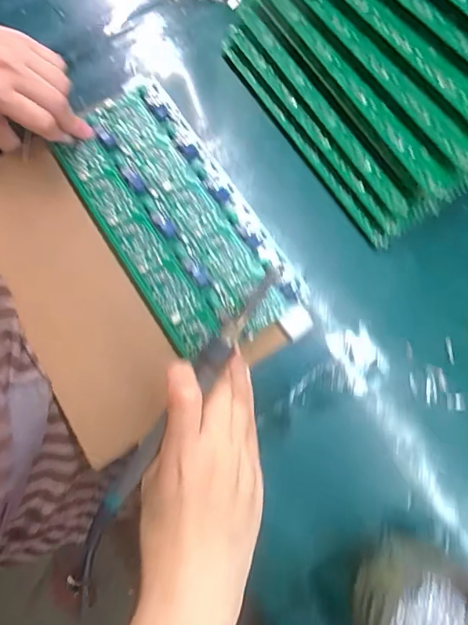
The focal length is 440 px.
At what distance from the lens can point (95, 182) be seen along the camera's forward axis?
0.334m

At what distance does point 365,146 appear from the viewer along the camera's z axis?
0.338 m

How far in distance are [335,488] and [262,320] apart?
0.410 feet

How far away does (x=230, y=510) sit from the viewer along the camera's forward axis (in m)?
0.268

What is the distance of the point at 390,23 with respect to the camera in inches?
12.07

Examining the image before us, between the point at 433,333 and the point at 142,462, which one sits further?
the point at 433,333

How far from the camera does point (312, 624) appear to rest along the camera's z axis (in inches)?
12.99

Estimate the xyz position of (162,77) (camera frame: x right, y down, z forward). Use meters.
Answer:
(-0.068, -0.226, 0.379)

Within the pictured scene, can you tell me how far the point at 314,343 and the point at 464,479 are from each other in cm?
13.2

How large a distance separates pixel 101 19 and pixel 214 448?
0.382 m

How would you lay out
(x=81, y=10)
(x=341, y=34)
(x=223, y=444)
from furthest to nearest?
(x=81, y=10) → (x=341, y=34) → (x=223, y=444)

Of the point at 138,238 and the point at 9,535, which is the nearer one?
the point at 138,238

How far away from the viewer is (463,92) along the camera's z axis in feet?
1.004

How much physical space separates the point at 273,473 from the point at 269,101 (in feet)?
0.978

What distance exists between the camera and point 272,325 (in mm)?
342

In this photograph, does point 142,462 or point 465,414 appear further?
point 465,414

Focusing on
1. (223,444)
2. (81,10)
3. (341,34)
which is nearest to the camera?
(223,444)

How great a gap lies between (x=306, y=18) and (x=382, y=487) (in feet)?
1.174

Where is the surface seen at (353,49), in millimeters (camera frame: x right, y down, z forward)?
(93, -207, 320)

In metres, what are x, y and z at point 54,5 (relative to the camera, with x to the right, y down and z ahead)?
(-0.173, -0.296, 0.360)

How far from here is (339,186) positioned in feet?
1.169

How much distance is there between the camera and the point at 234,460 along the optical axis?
0.279m

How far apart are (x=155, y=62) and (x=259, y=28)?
0.101 metres
